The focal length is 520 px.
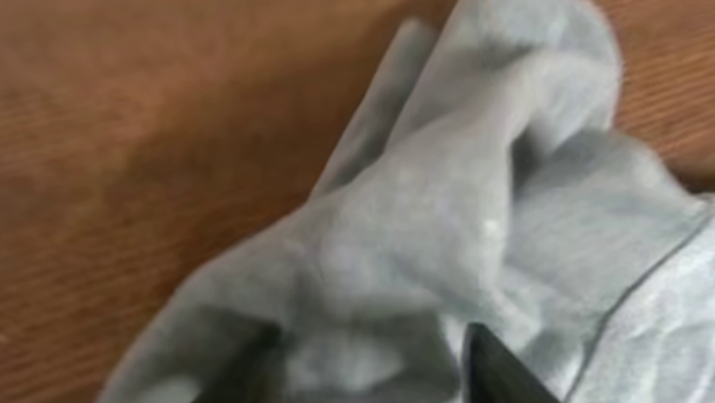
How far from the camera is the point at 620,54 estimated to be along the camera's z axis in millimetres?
147

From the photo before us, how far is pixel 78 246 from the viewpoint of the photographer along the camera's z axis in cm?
11.6

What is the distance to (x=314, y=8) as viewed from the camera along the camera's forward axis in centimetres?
13.4

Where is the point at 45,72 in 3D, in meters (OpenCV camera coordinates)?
(-0.073, -0.030, 0.121)

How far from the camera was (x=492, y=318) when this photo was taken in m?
0.104

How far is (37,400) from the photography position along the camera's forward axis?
11.1 centimetres

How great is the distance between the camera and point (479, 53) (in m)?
0.119

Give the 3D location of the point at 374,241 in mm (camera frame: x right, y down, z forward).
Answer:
(3, 7, 94)

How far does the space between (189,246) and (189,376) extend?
3.2 centimetres

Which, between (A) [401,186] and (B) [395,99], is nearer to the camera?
(A) [401,186]

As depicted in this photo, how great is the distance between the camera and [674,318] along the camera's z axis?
0.424 ft

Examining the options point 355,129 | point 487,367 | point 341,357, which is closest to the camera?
point 487,367

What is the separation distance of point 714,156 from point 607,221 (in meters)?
0.056

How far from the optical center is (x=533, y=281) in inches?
4.66

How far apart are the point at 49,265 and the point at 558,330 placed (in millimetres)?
115

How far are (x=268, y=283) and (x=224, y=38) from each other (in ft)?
0.220

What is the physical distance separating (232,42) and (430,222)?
2.84 inches

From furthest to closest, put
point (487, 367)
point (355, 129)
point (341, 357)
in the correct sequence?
point (355, 129) > point (341, 357) > point (487, 367)

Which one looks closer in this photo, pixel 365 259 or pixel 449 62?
pixel 365 259

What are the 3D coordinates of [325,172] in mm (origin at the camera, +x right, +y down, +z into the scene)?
(-8, -7, 126)

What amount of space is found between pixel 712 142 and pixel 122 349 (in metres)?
0.168

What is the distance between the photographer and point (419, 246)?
0.312 ft
